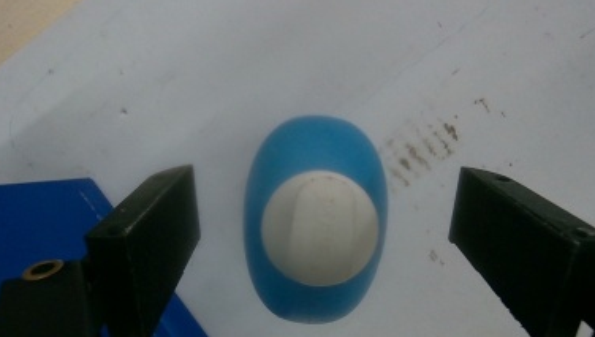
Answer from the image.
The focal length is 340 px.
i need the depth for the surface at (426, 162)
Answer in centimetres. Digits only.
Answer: 27.9
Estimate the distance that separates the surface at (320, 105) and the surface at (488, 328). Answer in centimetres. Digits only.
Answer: 23.1
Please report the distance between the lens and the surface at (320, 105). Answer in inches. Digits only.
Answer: 11.0
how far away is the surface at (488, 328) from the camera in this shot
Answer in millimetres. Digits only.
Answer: 284
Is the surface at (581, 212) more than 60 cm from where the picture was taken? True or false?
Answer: False.
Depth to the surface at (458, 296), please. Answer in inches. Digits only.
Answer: 11.2
